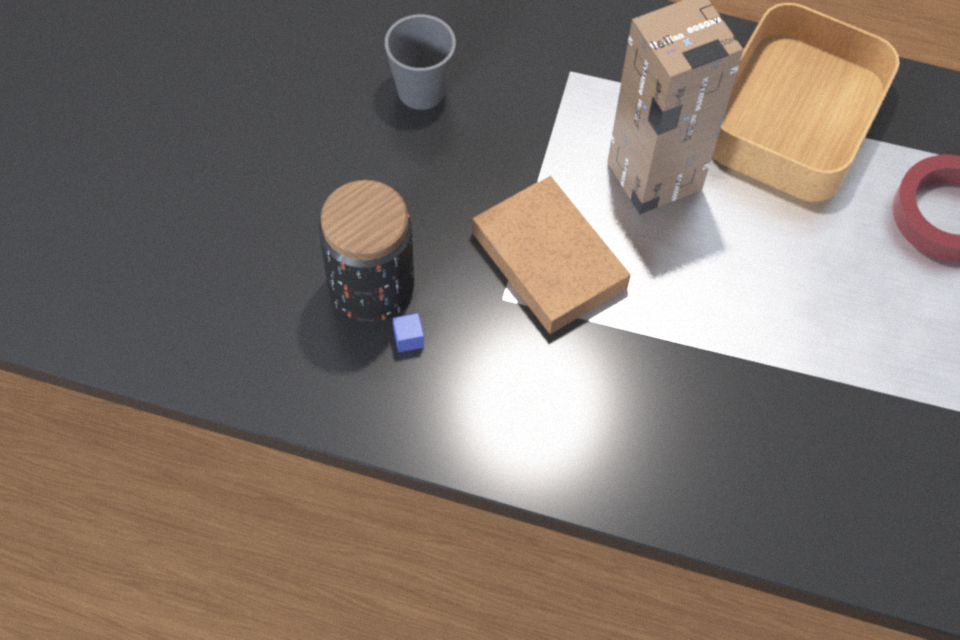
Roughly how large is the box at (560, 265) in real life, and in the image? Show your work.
Actual size ≈ 13.5 cm
Edges: (509, 198), (593, 308)
Size in the image = √((593 - 509)² + (308 - 198)²) = 138 px
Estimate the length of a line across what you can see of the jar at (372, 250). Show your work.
Actual size ≈ 7.8 cm
Edges: (322, 253), (412, 248)
Size in the image = √((412 - 322)² + (253 - 248)²) = 90 px
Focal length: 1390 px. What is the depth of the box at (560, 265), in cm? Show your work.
Distance = focal length × actual size / size in the image = 1390 × 13.5 / 138 = 136.0 cm
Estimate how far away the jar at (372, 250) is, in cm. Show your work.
Distance = focal length × actual size / size in the image = 1390 × 7.8 / 90 = 120.5 cm
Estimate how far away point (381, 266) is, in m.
1.205
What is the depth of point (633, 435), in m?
1.249
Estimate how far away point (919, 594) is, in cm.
118.6
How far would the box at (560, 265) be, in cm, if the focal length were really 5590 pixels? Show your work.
Distance = focal length × actual size / size in the image = 5590 × 13.5 / 138 = 546.8 cm
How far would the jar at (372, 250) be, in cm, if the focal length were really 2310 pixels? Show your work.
Distance = focal length × actual size / size in the image = 2310 × 7.8 / 90 = 200.2 cm
